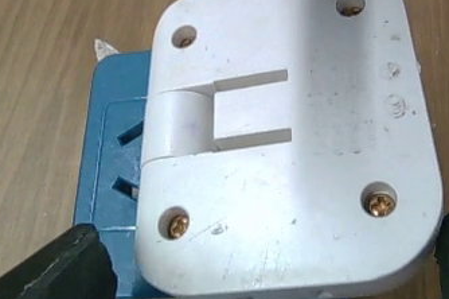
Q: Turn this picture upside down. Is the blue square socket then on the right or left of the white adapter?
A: right
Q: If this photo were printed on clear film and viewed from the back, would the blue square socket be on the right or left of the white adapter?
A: right
